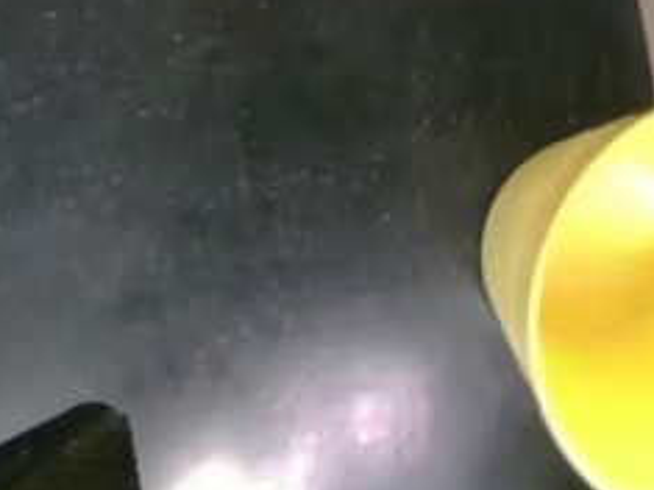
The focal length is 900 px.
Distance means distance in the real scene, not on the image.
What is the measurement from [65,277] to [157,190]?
2.8 cm

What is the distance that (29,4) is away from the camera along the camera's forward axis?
0.215 meters

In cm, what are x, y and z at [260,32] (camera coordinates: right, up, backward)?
(-1.5, 5.1, -22.1)

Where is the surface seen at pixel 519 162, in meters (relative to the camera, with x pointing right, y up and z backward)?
(0.050, 0.021, -0.230)

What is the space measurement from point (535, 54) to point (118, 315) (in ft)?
0.398

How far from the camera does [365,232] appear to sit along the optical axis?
0.228 meters

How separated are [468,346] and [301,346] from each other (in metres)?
0.043

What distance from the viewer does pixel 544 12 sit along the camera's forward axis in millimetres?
226

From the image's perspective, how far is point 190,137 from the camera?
0.222 meters

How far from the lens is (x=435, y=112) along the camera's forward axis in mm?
227

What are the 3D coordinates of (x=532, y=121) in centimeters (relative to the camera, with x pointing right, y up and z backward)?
(5.4, 3.2, -22.9)

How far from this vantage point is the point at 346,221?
0.745 ft

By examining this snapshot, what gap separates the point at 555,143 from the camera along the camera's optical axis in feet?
0.747

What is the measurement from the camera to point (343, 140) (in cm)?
22.5

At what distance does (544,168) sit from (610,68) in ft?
0.156

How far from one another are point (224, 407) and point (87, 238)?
52mm

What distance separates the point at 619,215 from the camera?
22.2 cm

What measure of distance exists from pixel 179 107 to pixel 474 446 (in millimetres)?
113
